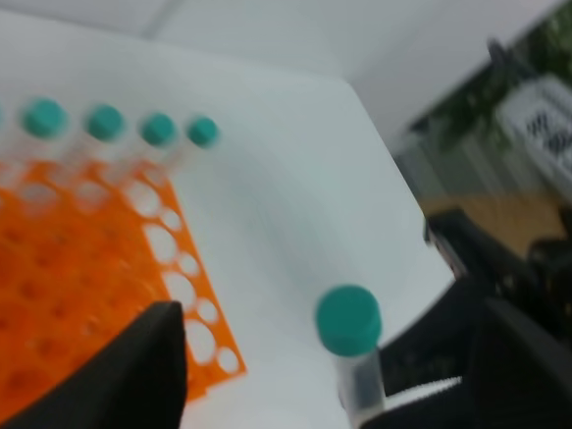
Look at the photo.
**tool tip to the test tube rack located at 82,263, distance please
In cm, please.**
Around 29.6 centimetres, I'd say.

